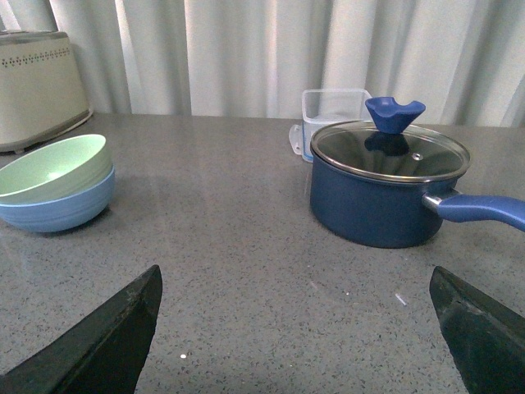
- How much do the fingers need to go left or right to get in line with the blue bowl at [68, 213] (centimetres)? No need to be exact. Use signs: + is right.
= -22
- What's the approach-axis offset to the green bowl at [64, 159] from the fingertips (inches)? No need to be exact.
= 13
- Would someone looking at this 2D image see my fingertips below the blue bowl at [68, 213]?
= Yes.
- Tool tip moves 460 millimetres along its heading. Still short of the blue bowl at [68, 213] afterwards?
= No.
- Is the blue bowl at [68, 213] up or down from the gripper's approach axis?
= down
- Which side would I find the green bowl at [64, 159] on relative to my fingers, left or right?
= left
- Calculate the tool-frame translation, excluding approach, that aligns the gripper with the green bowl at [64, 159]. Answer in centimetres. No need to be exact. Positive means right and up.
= -27, -10
